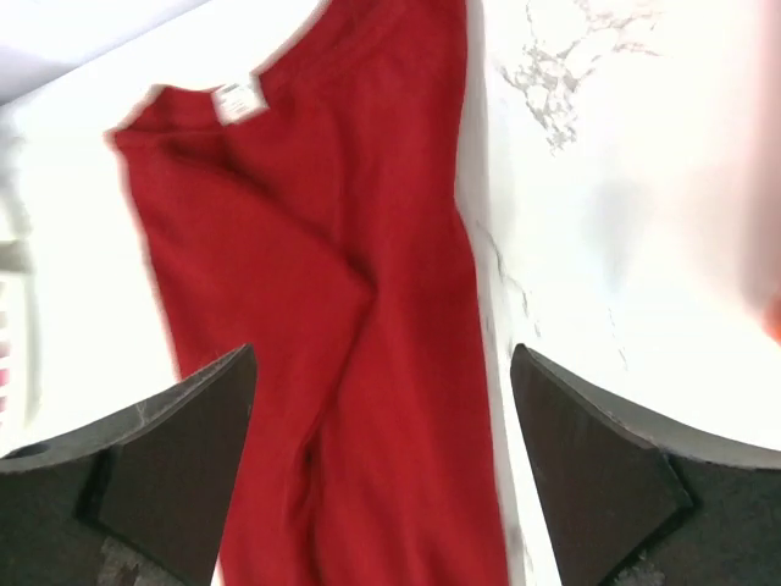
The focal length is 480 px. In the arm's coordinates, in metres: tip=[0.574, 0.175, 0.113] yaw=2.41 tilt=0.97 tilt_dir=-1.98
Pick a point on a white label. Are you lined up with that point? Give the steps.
White label: pixel (239, 100)
Where the gripper would land, going straight down: (462, 342)
Gap right in the image ≈ -0.139 m
Gap up in the image ≈ 0.145 m
Image right, in the arm's axes = (cos(yaw), sin(yaw)) = (cos(2.41), sin(2.41)) = (-0.744, 0.668)
Image up, in the arm's axes = (-sin(yaw), cos(yaw)) = (-0.668, -0.744)
Move = gap right × image right + gap up × image up = -0.139 × (-0.744, 0.668) + 0.145 × (-0.668, -0.744) = (0.007, -0.201) m
New position = tip + move = (0.574, 0.175) + (0.007, -0.201) = (0.581, -0.026) m
Length of the move = √(0.007² + (-0.201)²) = 0.201 m
Lined up (within 0.02 m)? 0.201 ≥ 0.02, so no
